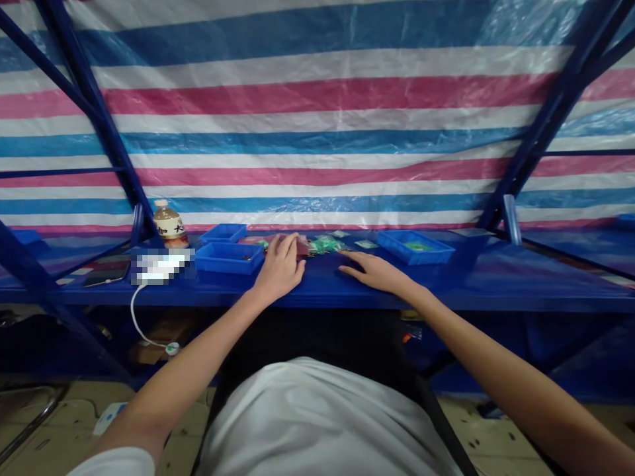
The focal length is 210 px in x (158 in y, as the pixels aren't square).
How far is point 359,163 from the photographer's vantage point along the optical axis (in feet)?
2.225

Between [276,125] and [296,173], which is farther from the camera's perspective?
[296,173]

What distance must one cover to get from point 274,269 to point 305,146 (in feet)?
1.659

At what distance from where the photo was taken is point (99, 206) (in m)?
0.620

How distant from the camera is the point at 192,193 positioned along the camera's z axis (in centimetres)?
65.7

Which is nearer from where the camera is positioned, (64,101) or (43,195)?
(64,101)

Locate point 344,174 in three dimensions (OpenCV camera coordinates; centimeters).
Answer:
(8.1, -27.1, 70.8)

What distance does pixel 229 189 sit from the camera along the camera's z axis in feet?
2.235

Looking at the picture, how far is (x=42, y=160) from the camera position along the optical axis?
519 millimetres

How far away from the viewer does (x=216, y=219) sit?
2.300 feet

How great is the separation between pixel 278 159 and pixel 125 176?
48.3 cm

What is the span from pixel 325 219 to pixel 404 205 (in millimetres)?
268

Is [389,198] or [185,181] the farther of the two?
[389,198]

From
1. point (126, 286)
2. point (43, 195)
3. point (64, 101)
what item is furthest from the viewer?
point (43, 195)

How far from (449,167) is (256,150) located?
0.592 metres

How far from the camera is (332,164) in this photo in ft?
2.204

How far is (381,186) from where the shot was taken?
2.481 ft

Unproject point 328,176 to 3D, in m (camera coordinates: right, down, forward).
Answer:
(0.029, -0.267, 0.707)

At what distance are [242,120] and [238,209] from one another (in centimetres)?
35.4

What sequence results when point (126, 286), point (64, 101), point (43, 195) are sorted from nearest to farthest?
point (126, 286) → point (64, 101) → point (43, 195)

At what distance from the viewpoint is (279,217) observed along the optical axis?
75.1 centimetres

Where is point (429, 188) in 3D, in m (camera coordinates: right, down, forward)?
(0.339, -0.206, 0.733)

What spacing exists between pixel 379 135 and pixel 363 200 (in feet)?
0.821
